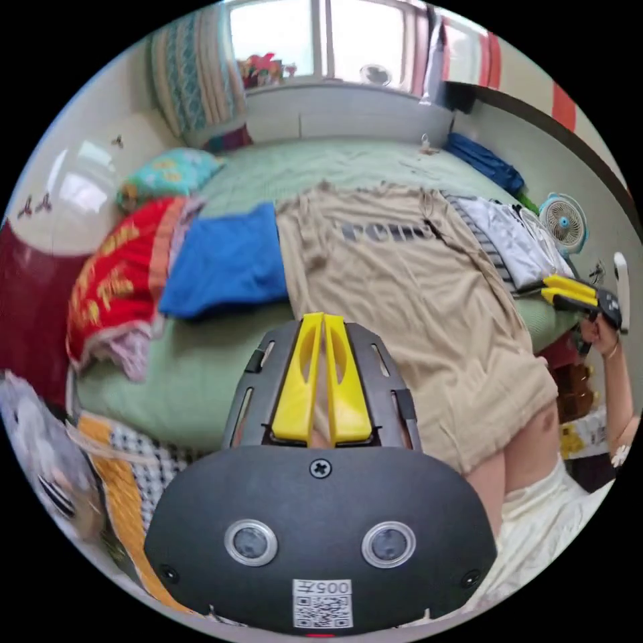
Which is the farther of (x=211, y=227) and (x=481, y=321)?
(x=211, y=227)

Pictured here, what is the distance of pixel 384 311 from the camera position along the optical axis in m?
0.429

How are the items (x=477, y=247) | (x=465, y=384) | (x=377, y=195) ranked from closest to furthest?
(x=465, y=384) → (x=477, y=247) → (x=377, y=195)

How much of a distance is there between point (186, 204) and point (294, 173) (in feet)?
1.807

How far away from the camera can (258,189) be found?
715 mm

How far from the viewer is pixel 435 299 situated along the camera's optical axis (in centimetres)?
43.6

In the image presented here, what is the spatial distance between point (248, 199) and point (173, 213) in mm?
342

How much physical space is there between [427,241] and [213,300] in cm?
64.4

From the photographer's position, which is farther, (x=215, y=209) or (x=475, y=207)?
(x=215, y=209)

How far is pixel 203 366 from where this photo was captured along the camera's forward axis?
380 mm

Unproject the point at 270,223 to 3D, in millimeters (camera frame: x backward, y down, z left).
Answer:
(-507, -312, 165)

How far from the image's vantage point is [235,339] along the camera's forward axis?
1.359 feet

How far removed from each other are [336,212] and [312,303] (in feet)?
1.208

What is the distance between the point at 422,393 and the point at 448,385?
6.8cm

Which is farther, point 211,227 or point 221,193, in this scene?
point 221,193

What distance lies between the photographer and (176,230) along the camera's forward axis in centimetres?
55.3

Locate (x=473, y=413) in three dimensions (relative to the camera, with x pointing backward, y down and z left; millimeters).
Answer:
(-314, 195, -333)

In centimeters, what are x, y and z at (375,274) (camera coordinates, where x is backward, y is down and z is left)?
(-46.7, -13.4, -13.2)

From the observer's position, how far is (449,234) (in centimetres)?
55.4

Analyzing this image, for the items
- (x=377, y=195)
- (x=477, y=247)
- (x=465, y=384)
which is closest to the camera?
(x=465, y=384)

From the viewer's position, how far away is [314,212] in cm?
57.8

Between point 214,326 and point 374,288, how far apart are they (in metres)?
0.413

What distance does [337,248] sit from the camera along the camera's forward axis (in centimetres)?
50.2
